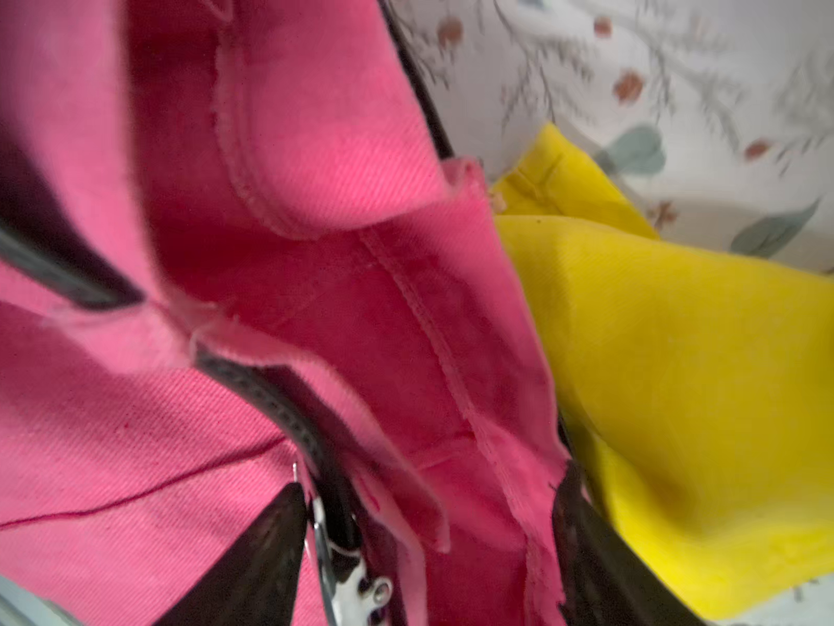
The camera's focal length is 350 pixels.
How far are the gripper fingertips from the pink cloth near (71, 494)? 0.100 meters
